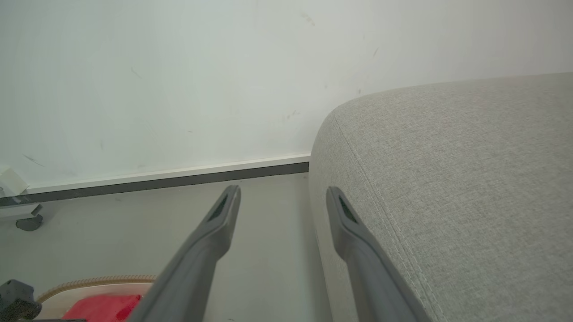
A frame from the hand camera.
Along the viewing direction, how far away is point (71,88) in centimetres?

53.4

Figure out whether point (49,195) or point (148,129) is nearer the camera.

point (148,129)

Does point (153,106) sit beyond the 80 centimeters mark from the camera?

No

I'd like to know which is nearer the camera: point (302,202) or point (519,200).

point (519,200)

